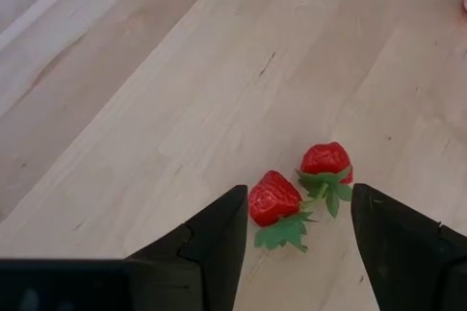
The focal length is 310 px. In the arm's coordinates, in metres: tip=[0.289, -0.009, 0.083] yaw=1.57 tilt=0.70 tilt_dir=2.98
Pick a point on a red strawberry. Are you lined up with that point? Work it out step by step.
Red strawberry: at (274, 198)
Spot straight below the gripper: (266, 220)
Error right in the image ≈ 0.004 m
Error up in the image ≈ 0.011 m
Image right, in the arm's axes = (cos(yaw), sin(yaw)) = (cos(1.57), sin(1.57)) = (0.001, 1.000)
Image up, in the arm's axes = (-sin(yaw), cos(yaw)) = (-1.000, 0.001)
Move = error right · image right + error up · image up = 0.004 · (0.001, 1.000) + 0.011 · (-1.000, 0.001) = (-0.011, 0.004) m
New position = tip + move = (0.289, -0.009) + (-0.011, 0.004) = (0.278, -0.005) m
Distance to move = √((-0.011)² + 0.004²) = 0.012 m
Lined up (within 0.02 m)? 0.012 < 0.02, so yes
